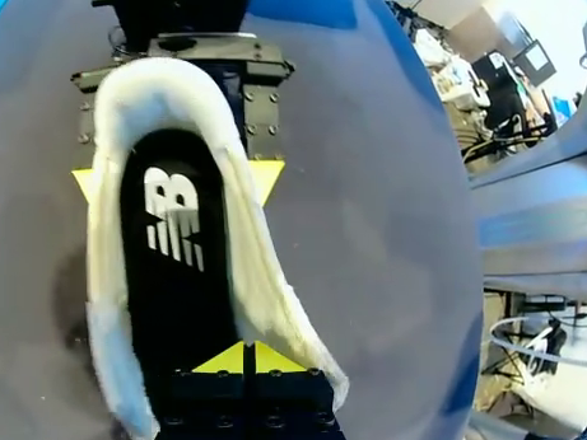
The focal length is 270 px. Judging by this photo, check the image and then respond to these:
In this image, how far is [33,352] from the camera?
0.109 metres

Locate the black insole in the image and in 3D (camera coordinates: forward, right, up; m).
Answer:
[177,246], at (0.135, -0.062, -0.014)

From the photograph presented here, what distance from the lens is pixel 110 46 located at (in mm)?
170

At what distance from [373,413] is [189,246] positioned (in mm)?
229

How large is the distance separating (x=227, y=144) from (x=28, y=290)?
0.183 metres

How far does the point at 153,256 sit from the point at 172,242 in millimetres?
13

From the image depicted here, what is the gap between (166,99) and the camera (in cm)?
7.6

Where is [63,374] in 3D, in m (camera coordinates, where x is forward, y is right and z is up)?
(0.116, -0.163, -0.111)

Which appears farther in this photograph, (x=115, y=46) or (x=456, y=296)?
(x=456, y=296)

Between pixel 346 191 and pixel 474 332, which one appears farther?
pixel 474 332

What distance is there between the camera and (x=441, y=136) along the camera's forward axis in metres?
0.300

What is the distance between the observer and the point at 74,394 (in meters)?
0.115

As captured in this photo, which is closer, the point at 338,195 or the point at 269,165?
the point at 269,165

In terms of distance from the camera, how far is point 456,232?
278 mm

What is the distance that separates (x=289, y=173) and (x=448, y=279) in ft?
0.691

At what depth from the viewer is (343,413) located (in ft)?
0.626

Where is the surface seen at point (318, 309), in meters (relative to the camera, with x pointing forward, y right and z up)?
(0.197, 0.021, -0.068)

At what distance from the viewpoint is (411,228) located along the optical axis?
0.813ft
